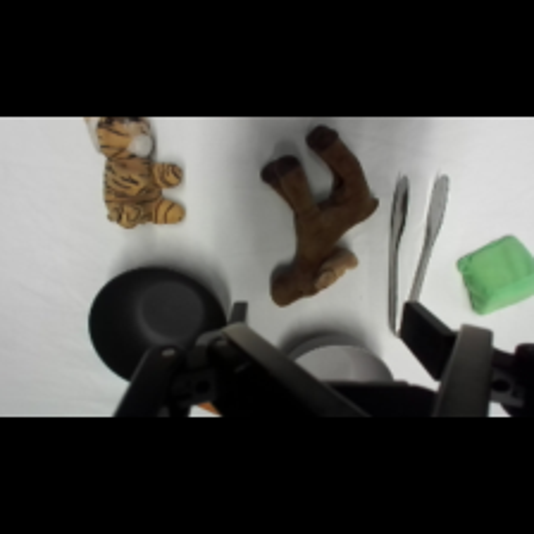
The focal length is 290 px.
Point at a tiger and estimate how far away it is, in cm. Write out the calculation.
Location: (134, 172)
Edges: (104, 177), (171, 162)
Apparent size = √((171 − 104)² + (177 − 162)²) = 69 px
True size ≈ 7.5 cm
Depth = focal length × true size ÷ apparent size = 290 × 7.5 ÷ 69 = 31.5 cm
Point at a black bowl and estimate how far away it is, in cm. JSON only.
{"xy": [153, 320], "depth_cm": 42.2}
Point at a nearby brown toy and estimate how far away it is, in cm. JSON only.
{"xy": [318, 215], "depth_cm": 34.2}
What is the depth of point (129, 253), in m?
0.398
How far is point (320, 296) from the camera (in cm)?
42.9
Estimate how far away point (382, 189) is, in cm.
38.9
